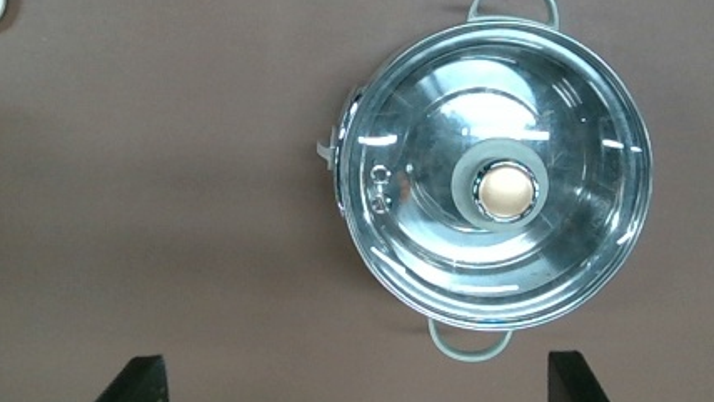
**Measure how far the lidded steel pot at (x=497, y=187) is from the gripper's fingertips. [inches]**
11.5 in

